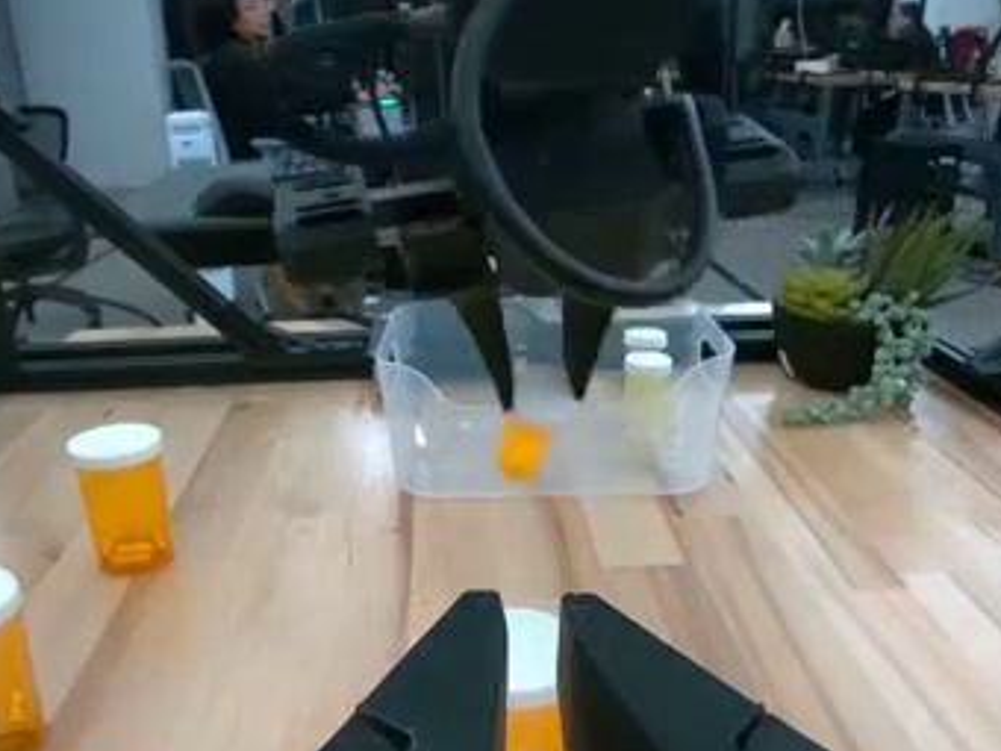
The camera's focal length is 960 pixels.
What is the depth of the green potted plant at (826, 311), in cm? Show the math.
Physical span ≈ 5.1 cm
Opposite edges: (777, 317), (853, 309)
Apparent span = √((853 − 777)² + (317 − 309)²) = 76 px
Depth = focal length × physical span ÷ apparent span = 960 × 5.1 ÷ 76 = 64.4 cm
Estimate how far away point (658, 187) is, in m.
0.270
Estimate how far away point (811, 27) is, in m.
4.066
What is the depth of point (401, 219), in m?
0.325
